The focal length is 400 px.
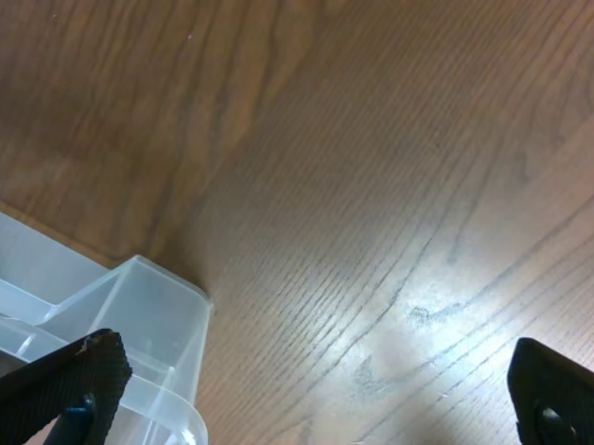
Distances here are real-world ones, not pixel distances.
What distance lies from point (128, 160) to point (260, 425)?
0.786 ft

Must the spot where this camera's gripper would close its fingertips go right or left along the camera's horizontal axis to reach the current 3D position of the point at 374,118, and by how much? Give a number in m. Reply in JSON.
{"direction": "right", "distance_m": 0.049}

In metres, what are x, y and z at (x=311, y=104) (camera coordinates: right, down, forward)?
(0.010, -0.078, 0.265)

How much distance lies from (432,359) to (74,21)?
1.148 ft

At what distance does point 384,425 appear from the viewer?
1.123 feet

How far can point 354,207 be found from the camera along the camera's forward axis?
28.6 centimetres

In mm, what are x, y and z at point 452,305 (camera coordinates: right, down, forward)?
(122, 65, 309)

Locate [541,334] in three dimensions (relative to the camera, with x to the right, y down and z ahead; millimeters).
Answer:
(199, 91, 317)

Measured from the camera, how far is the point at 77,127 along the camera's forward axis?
0.883 feet

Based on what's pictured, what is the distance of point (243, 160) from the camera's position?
27.6cm

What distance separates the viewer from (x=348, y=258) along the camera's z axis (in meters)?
0.297

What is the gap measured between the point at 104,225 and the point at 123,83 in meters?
0.099

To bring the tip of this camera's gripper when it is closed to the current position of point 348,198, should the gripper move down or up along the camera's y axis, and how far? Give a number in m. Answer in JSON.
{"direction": "up", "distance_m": 0.052}

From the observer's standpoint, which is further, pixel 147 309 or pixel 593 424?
pixel 147 309

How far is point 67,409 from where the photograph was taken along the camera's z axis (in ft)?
0.260

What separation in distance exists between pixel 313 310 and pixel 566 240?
7.83 inches

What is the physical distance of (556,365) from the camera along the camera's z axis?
7.6cm

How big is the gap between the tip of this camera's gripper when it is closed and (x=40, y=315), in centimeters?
14.2

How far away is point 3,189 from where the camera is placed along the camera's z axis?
0.281 m

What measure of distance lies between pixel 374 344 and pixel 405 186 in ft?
0.425

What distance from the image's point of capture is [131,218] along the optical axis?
28.7 centimetres

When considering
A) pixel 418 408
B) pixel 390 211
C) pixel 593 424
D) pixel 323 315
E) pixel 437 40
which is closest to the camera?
pixel 593 424

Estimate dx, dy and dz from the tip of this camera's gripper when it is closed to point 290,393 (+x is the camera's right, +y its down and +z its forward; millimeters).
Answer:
(-9, 107, 236)

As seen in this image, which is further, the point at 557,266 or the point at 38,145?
the point at 557,266

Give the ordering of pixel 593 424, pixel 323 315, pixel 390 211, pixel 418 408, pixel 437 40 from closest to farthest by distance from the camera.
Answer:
pixel 593 424
pixel 437 40
pixel 390 211
pixel 323 315
pixel 418 408

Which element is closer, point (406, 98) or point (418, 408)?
point (406, 98)

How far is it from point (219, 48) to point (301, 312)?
0.638ft
